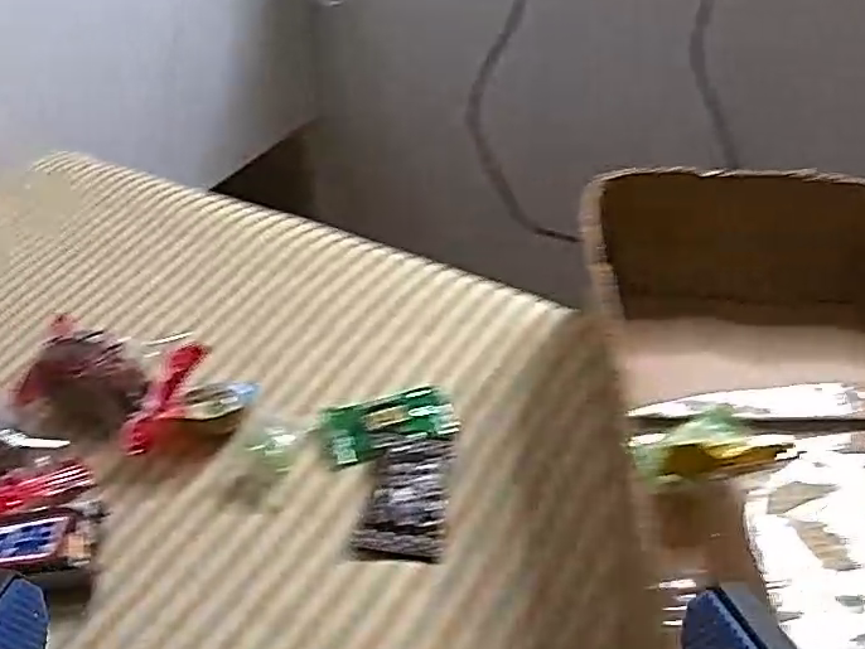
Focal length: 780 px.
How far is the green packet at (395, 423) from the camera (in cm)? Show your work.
Physical span ≈ 5.2 cm
Endpoints: (322, 441), (454, 410)
Span in the image = √((454 − 322)² + (441 − 410)²) = 136 px
Depth = focal length × physical span ÷ span in the image = 780 × 5.2 ÷ 136 = 29.8 cm
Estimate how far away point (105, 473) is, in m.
0.29
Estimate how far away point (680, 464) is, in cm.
25.0
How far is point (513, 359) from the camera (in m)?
0.32
